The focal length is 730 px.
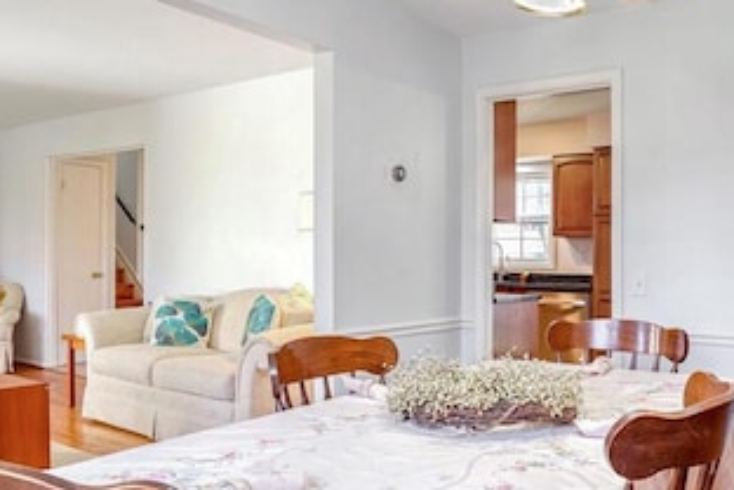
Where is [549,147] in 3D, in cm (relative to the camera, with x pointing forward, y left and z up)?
(698, -179, 95)

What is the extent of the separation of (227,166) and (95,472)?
4669mm

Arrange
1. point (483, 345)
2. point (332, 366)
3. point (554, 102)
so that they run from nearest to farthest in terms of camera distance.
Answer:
point (332, 366)
point (483, 345)
point (554, 102)

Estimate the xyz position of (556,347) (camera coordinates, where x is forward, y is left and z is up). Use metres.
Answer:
(2.66, -0.71, -0.38)

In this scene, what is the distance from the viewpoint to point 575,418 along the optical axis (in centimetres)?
160

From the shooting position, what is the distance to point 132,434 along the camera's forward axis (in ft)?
15.4

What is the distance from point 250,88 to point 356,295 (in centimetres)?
286

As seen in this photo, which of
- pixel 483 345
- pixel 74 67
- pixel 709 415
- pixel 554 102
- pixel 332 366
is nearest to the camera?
pixel 709 415

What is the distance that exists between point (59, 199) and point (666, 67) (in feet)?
19.3

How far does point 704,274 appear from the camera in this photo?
3.24m

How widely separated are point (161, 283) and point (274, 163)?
1.69 m

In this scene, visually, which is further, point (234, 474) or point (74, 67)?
point (74, 67)

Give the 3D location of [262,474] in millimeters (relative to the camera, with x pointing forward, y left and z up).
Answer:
(1259, 174, -390)

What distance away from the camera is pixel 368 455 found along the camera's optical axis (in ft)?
4.69

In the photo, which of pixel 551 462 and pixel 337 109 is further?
pixel 337 109

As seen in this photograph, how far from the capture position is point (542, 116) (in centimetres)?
675

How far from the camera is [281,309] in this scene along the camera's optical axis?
4657 mm

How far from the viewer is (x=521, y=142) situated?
23.7 feet

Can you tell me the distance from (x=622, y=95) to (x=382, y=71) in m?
1.18

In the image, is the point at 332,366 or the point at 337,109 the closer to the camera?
the point at 332,366

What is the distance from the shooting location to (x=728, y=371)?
317cm

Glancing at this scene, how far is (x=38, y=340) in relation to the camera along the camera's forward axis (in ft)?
24.0

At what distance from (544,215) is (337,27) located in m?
4.33
